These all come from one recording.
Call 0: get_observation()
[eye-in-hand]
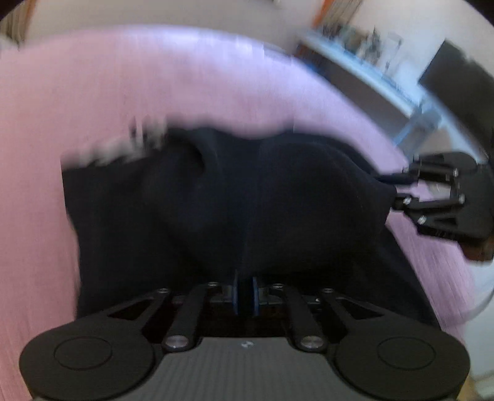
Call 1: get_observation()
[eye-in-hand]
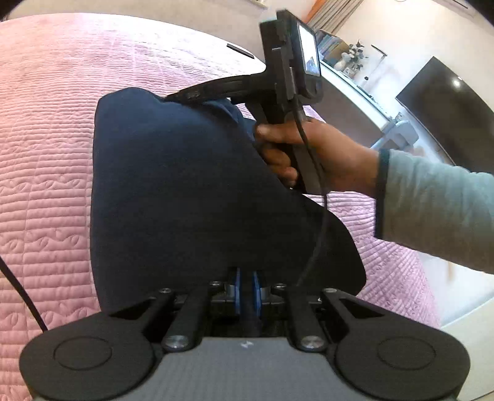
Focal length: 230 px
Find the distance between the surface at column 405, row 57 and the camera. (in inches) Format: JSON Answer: {"value_in": 46.6}
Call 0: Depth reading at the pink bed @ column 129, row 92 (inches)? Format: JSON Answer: {"value_in": 15.8}
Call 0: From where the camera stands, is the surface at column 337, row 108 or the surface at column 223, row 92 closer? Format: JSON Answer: {"value": "surface at column 223, row 92"}
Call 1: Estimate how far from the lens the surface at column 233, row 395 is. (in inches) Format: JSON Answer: {"value_in": 1.6}
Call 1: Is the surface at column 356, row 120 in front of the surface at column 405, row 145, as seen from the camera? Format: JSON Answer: {"value": false}
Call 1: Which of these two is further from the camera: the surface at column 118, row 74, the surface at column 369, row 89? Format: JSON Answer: {"value": "surface at column 369, row 89"}
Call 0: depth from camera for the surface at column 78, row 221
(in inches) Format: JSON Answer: {"value_in": 7.6}
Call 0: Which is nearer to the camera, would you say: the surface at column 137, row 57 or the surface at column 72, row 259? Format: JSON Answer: {"value": "surface at column 72, row 259"}
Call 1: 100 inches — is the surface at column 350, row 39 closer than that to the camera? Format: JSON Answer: {"value": true}
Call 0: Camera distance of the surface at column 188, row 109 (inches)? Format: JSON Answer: {"value_in": 16.4}
